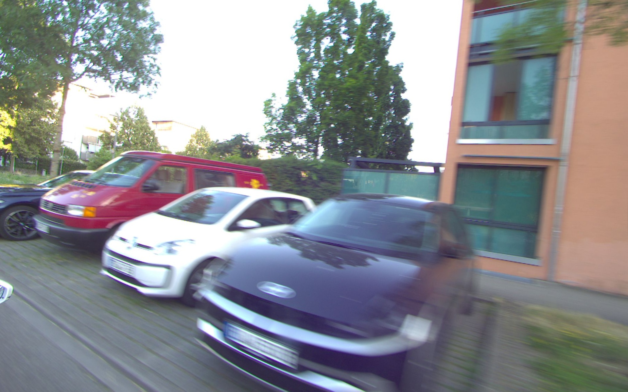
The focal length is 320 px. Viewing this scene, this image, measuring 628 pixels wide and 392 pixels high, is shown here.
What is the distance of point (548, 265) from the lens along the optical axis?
766cm

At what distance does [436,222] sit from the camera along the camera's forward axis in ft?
10.6

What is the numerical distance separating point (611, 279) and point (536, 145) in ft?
10.7

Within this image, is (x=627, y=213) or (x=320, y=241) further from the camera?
(x=627, y=213)

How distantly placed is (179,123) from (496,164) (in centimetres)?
7532

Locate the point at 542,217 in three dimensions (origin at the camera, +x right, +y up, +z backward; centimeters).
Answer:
(564, -30, -803)

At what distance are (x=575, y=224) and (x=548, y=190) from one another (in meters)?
0.93

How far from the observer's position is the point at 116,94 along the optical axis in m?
11.4

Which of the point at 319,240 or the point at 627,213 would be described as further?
the point at 627,213

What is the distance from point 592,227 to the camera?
7.28 meters

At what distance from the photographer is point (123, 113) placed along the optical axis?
141 ft

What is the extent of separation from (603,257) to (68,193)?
35.0 ft

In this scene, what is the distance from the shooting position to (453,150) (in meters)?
8.87

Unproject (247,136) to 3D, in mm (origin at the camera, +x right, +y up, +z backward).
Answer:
(-4534, 4429, -21652)

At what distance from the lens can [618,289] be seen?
23.0 ft

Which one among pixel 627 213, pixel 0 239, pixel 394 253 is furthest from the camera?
pixel 627 213

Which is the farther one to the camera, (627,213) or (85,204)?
(627,213)

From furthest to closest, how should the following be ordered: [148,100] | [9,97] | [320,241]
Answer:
[9,97], [148,100], [320,241]

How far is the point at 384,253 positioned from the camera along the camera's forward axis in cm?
278

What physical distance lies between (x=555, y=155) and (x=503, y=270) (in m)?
2.95

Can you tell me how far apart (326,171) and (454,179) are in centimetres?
409

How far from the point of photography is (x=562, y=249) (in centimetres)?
755

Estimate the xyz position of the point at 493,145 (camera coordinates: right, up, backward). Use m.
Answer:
(4.62, 1.49, -8.38)
